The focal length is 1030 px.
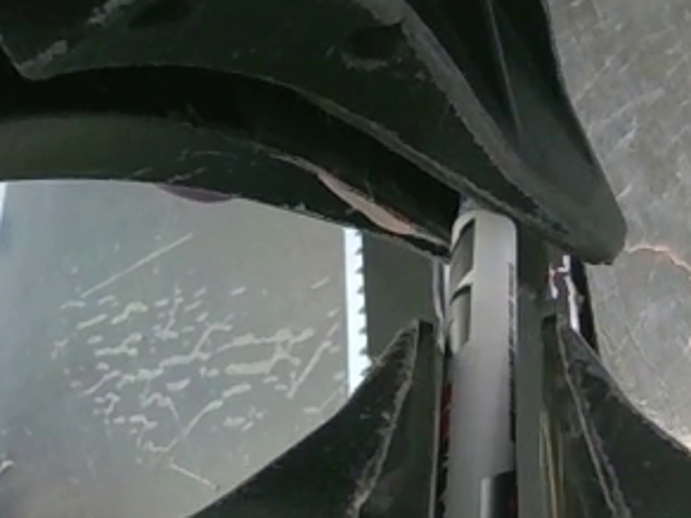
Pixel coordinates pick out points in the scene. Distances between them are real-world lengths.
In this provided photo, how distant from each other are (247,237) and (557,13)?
218mm

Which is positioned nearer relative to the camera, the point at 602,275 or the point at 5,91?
the point at 5,91

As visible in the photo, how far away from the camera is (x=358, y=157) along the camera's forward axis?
0.145 metres

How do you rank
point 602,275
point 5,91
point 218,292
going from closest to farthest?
point 5,91
point 602,275
point 218,292

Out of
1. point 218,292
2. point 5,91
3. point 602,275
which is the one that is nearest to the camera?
point 5,91

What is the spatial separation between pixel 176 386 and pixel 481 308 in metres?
0.467

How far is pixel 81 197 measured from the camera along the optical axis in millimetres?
735

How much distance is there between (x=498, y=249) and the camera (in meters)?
0.152

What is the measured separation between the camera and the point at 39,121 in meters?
0.109

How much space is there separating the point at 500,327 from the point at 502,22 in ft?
0.185

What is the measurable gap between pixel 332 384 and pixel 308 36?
1.341 feet

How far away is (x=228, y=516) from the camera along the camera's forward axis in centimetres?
8.1

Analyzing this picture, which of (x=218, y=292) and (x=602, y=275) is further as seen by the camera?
(x=218, y=292)

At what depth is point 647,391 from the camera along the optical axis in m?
0.394

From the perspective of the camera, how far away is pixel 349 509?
0.083 meters

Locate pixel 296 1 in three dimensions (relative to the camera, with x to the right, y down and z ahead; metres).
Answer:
(-0.004, -0.026, 0.103)

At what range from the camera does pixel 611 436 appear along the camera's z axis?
9.6cm

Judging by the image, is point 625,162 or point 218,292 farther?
point 218,292

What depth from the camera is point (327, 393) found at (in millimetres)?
510

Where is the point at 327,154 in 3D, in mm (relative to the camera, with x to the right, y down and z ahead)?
(-2, -14, 142)

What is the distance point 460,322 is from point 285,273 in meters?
0.421

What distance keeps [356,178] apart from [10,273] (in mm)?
661

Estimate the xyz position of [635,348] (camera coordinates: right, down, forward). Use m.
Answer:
(0.118, 0.037, 0.404)
